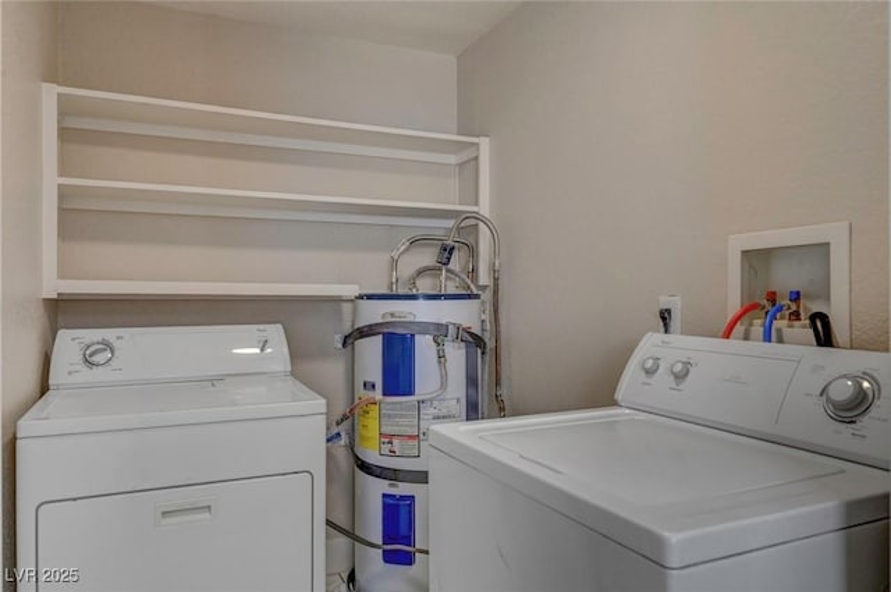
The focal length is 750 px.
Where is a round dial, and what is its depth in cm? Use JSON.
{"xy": [848, 397], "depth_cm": 110.9}
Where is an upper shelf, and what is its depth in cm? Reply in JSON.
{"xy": [254, 128], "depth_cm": 216.0}
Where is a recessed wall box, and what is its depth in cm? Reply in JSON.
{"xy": [792, 272], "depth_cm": 134.8}
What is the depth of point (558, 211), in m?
1.97
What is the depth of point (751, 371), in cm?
124.9
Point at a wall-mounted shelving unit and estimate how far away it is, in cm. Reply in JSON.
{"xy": [244, 192], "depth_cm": 201.5}
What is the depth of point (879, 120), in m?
1.20
